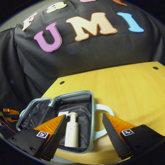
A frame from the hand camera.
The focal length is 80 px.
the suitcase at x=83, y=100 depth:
35.6 centimetres
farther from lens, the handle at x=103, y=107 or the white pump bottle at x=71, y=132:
the handle
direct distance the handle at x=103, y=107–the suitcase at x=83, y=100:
11.8 centimetres
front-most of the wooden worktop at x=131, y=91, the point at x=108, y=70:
the wooden worktop at x=131, y=91
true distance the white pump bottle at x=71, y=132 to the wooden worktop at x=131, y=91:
36.3 centimetres
